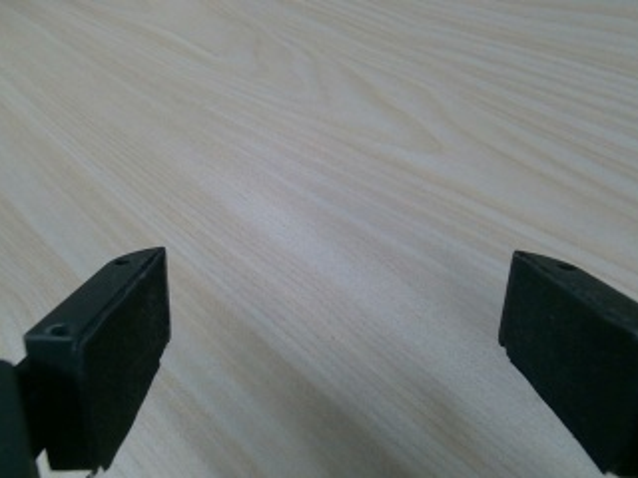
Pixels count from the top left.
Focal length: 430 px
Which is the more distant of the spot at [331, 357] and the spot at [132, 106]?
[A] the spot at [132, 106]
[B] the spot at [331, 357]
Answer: A
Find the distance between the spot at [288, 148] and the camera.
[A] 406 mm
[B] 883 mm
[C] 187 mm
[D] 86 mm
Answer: C
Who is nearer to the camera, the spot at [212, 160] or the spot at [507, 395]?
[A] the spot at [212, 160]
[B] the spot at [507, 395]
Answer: B
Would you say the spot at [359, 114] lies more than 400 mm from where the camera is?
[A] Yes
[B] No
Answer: B
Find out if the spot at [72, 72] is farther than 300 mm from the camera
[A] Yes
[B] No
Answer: B
